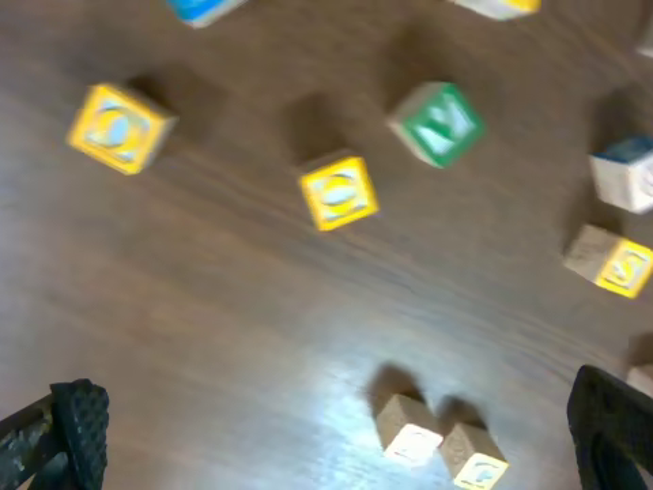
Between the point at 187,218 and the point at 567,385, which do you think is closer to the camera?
the point at 187,218

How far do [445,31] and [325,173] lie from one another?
0.326 ft

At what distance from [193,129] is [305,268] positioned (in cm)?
10.0

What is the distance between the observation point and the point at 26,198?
0.754 ft

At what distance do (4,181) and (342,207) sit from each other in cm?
17.5

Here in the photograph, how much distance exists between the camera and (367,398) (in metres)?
0.306

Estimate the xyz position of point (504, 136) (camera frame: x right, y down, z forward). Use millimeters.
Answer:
(102, -62, 253)

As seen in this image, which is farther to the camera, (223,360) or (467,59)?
(223,360)

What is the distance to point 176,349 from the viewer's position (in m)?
0.273

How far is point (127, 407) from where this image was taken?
0.928 feet

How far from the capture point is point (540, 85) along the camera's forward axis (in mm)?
245

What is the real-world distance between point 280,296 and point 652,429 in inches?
8.51

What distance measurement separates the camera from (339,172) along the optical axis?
0.216m

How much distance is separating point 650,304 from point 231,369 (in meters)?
0.295

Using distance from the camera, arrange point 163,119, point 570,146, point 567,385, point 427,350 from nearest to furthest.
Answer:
point 163,119
point 570,146
point 427,350
point 567,385

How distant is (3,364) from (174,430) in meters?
0.111

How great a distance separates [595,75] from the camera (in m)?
0.248

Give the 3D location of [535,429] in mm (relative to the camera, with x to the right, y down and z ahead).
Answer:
(161, 143, 339)

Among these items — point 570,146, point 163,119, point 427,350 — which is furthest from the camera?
point 427,350

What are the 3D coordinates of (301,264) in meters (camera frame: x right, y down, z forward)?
(-0.015, 0.012, 0.264)

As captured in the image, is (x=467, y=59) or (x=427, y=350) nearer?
(x=467, y=59)

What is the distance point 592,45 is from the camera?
0.242 meters

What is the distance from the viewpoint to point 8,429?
0.071 metres
